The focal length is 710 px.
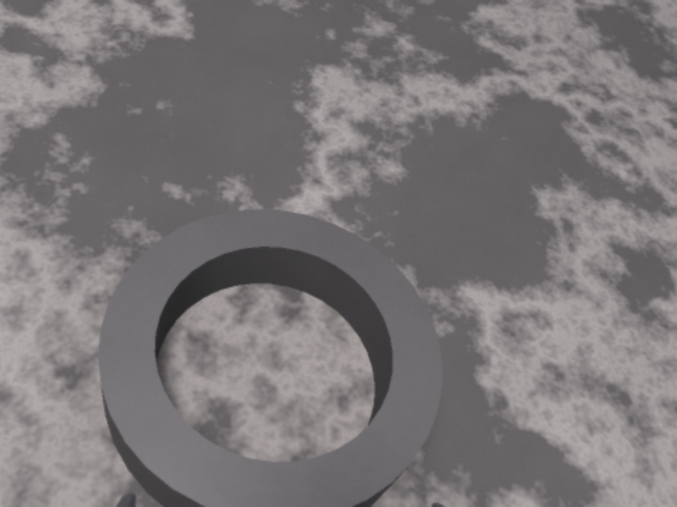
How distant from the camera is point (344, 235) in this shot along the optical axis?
0.835 ft

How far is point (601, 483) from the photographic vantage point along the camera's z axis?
24.6cm

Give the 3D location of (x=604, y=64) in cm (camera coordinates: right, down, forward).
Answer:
(14.6, -10.4, 39.3)

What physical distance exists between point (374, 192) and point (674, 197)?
0.489ft

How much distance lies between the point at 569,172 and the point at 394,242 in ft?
0.338

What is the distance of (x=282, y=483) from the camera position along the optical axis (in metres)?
0.199

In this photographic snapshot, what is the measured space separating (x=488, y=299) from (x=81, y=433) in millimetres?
159

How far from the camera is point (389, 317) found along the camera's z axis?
238mm

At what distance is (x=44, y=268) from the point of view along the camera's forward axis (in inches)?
9.78

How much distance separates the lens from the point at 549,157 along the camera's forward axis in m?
0.339

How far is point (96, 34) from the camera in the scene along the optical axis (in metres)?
0.323

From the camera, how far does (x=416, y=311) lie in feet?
0.794

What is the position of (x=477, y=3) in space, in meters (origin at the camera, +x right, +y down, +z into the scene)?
(0.078, -0.141, 0.402)

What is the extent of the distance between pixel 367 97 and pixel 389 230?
0.079 meters

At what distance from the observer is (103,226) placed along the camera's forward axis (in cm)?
26.4

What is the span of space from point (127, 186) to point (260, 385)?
98 mm

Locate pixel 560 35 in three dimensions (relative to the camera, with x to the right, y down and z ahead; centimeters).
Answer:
(12.4, -12.2, 40.0)
